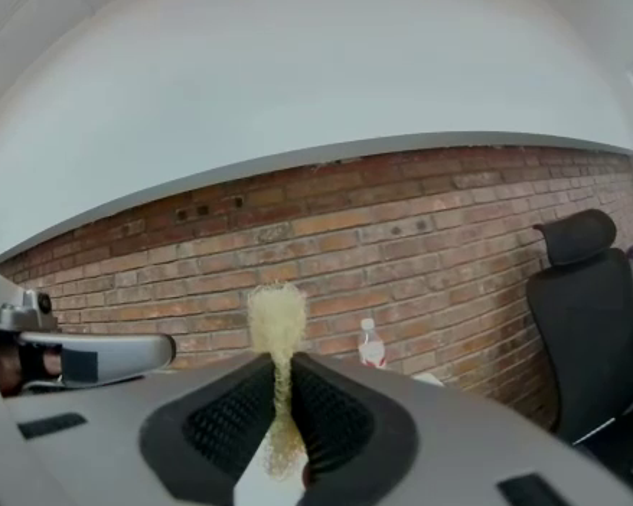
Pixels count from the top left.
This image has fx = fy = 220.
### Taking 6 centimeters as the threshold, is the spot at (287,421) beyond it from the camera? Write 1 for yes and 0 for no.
1

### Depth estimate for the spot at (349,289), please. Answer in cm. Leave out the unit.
62.4

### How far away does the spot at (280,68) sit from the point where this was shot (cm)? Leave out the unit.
51.2

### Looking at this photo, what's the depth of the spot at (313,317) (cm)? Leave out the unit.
61.3

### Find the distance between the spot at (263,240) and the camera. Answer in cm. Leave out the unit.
62.1

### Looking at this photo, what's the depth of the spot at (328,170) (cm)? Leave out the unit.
64.5

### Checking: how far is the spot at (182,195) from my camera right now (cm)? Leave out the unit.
61.7

